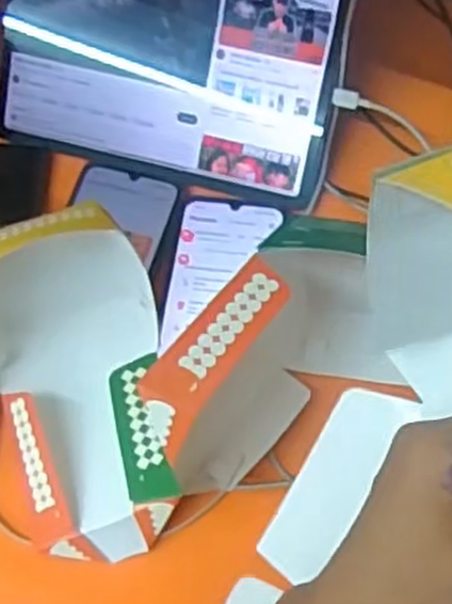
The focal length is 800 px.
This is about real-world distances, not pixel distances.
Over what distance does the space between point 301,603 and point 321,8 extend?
420 millimetres

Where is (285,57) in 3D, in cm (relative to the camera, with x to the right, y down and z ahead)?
(4.3, -16.8, 58.3)

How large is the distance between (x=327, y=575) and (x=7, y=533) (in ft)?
0.97

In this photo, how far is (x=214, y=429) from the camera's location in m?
0.52

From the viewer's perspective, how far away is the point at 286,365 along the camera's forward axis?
0.55m

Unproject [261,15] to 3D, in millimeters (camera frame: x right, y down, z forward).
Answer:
(27, -195, 584)

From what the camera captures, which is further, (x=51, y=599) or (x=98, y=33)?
(x=98, y=33)

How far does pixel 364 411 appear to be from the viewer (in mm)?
362

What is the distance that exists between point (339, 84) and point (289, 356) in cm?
19.4

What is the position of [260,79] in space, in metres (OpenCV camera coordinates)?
(0.027, -0.154, 0.589)

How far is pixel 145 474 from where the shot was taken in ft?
1.67

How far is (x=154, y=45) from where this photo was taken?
60.7 centimetres

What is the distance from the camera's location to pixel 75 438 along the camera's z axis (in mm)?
532

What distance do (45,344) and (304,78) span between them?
255 millimetres

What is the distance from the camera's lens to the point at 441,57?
0.62 meters

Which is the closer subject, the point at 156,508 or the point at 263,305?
the point at 263,305

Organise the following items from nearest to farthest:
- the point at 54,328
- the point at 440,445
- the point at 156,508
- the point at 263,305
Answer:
1. the point at 440,445
2. the point at 263,305
3. the point at 156,508
4. the point at 54,328

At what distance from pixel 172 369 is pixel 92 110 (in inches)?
10.90

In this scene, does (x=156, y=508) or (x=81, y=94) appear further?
(x=81, y=94)

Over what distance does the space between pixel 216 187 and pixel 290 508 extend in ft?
0.97

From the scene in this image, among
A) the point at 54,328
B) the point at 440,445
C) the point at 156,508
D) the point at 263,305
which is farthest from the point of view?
the point at 54,328

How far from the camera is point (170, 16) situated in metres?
0.60

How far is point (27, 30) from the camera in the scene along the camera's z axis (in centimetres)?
63.5
